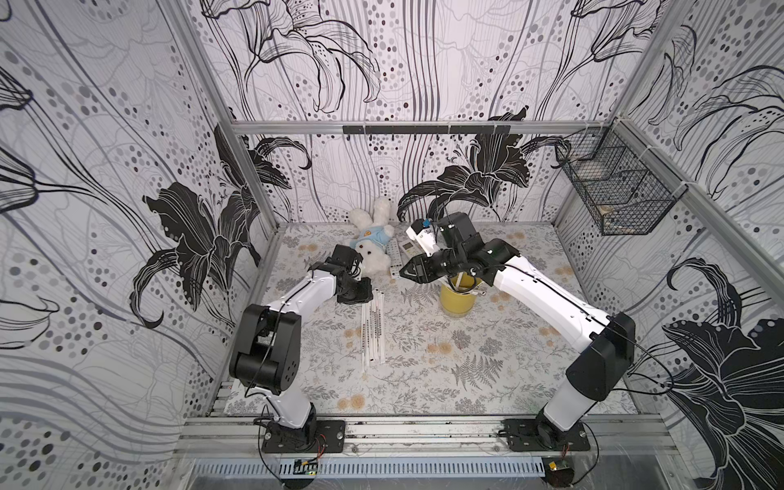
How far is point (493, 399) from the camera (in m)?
0.811
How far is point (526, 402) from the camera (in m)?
0.806
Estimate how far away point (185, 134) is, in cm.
76.4
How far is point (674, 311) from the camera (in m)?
0.745
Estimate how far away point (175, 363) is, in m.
0.752
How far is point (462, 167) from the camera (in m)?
1.082
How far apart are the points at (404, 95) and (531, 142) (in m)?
0.461
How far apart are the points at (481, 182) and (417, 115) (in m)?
0.365
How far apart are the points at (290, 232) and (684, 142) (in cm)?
125.2
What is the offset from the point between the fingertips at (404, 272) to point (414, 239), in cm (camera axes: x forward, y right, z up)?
-6.0, 2.3, 8.3
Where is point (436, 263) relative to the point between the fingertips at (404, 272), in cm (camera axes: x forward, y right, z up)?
-9.8, 7.1, 2.6
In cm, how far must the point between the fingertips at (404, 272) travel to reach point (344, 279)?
15.4
